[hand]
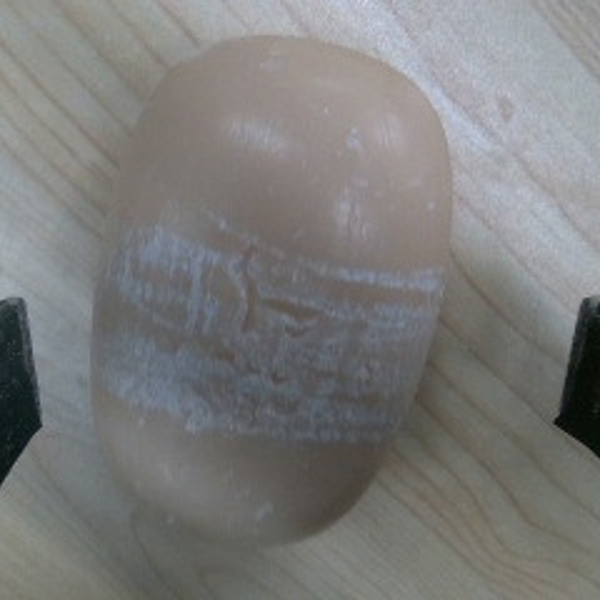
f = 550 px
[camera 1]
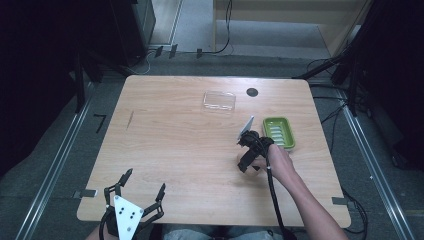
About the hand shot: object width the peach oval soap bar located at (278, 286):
49 mm
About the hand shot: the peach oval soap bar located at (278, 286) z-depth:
73 mm
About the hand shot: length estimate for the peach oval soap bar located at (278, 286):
76 mm
